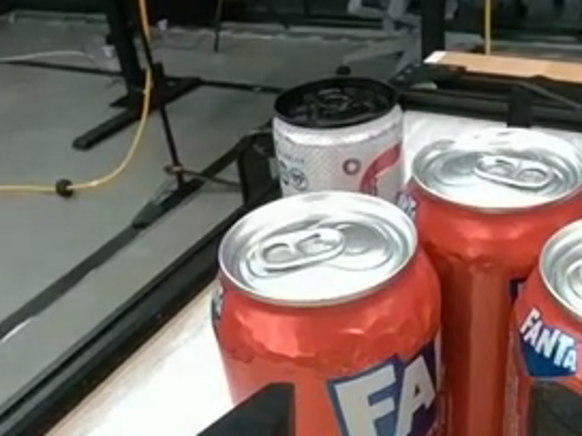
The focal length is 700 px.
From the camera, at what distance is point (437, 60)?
0.786 m

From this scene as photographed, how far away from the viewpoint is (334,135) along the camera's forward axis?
287mm

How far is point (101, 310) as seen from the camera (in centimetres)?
193.7

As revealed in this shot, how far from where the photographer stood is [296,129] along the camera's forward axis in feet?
0.964

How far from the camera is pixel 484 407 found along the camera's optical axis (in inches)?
8.93

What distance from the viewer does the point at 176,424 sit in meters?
0.364

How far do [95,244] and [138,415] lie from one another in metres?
1.961

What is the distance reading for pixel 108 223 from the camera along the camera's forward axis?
237.0 cm

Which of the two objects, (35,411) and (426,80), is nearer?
(35,411)

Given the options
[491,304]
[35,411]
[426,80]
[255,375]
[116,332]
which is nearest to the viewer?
[255,375]

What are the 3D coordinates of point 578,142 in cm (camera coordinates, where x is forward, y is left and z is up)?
(58.7, -24.8, 6.5)

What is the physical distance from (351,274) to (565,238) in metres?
0.058

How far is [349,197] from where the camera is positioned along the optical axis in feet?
0.685

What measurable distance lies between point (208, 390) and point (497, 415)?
0.196 meters

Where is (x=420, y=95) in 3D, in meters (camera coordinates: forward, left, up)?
(0.691, -0.129, 0.120)

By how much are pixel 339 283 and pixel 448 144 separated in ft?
0.269

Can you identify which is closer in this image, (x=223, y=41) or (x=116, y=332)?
(x=116, y=332)

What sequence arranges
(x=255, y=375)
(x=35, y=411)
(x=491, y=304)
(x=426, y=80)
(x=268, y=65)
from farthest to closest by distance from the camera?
1. (x=268, y=65)
2. (x=426, y=80)
3. (x=35, y=411)
4. (x=491, y=304)
5. (x=255, y=375)

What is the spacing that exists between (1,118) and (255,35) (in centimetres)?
138.4

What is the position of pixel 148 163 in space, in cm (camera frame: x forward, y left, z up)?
(272.4, 53.5, 20.1)

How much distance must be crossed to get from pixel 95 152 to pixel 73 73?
1.047 m

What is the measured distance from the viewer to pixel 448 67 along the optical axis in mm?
742

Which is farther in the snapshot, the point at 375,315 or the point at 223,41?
the point at 223,41
